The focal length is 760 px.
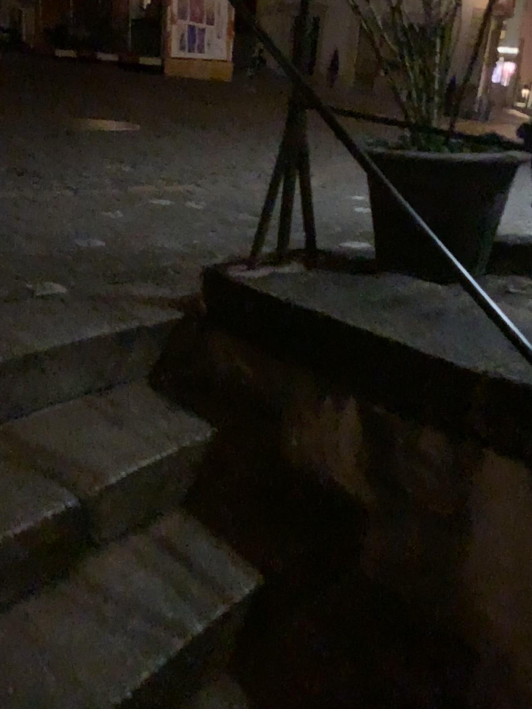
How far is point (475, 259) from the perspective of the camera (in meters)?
2.18

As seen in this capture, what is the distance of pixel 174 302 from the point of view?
2.09 meters

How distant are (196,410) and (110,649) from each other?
705 mm

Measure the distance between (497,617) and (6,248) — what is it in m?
1.84

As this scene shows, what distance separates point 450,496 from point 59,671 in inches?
33.3

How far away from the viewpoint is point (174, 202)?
10.9ft

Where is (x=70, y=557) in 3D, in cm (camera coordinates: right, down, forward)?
(-39, 40, 151)

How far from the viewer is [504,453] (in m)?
1.49

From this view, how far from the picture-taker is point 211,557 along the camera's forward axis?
5.33 feet

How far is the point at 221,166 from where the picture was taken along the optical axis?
13.9 feet

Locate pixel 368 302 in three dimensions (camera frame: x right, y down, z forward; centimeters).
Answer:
(25, -13, 189)

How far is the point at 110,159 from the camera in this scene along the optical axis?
4.30 m

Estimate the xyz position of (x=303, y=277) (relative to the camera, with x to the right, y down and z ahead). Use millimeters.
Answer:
(102, -208, 2042)

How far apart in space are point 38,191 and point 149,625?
2.49 meters

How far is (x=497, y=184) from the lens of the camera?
6.80 ft

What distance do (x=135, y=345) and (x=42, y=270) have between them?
53cm

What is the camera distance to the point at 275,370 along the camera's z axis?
77.8 inches
